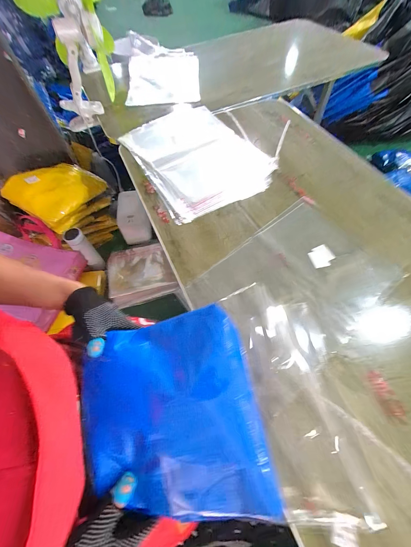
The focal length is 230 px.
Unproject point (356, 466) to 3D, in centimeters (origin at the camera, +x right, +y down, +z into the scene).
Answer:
(20.3, 25.9, 30.4)

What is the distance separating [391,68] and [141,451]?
1.893 m

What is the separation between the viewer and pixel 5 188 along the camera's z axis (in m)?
0.777

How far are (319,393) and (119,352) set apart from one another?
0.997ft

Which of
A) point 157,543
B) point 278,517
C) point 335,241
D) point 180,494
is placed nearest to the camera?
point 278,517

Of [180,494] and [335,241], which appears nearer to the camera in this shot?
[180,494]

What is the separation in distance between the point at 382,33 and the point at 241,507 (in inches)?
78.84

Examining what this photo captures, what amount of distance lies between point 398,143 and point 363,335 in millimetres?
1731

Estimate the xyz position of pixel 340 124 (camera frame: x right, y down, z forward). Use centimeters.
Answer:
(82.1, -91.0, 137.8)

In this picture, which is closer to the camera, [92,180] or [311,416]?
[311,416]

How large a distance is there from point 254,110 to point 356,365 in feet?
2.698

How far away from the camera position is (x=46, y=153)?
2.865 ft

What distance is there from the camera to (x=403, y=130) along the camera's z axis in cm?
141.9

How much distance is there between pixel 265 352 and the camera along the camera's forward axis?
362 mm

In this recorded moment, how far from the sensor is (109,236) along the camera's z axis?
106.0 cm

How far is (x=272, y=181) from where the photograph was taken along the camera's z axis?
59.5 centimetres

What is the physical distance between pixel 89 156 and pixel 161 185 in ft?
2.211

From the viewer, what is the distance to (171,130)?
0.706 m

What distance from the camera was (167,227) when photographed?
0.530m

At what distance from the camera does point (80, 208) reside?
2.743ft

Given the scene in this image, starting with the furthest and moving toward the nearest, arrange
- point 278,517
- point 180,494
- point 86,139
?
1. point 86,139
2. point 180,494
3. point 278,517

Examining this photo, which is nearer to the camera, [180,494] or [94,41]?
[180,494]

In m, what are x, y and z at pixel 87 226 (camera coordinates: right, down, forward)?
(-0.498, -0.199, 0.956)
